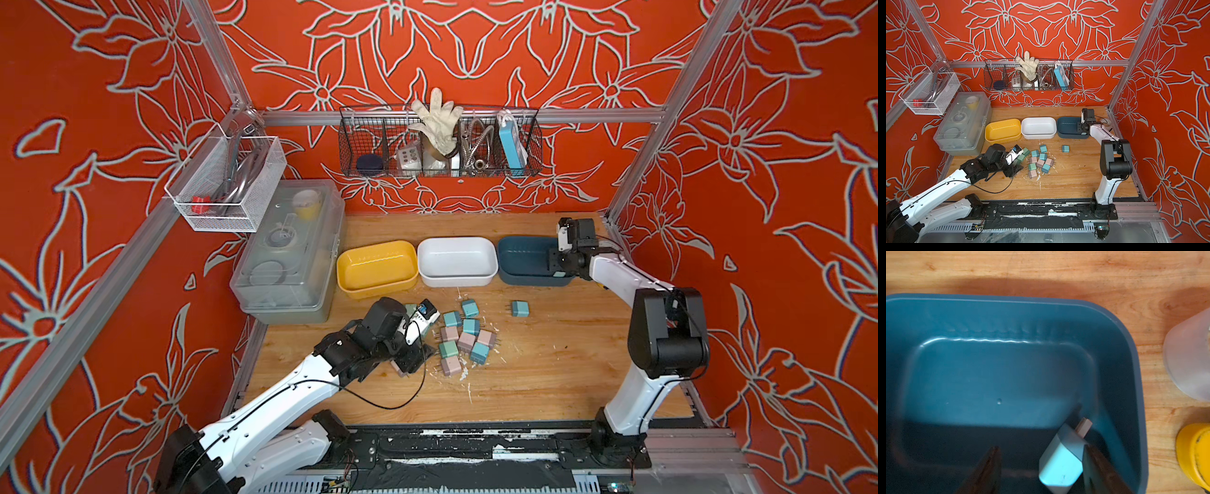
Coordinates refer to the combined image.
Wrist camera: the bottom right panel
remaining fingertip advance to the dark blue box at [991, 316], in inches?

About 3.7 inches.

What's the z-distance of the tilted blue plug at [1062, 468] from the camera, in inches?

About 5.1 inches.

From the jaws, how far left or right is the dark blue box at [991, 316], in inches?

2.0 inches to the left.

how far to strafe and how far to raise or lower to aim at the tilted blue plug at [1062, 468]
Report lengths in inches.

0.6 inches to the right, 1.6 inches down.

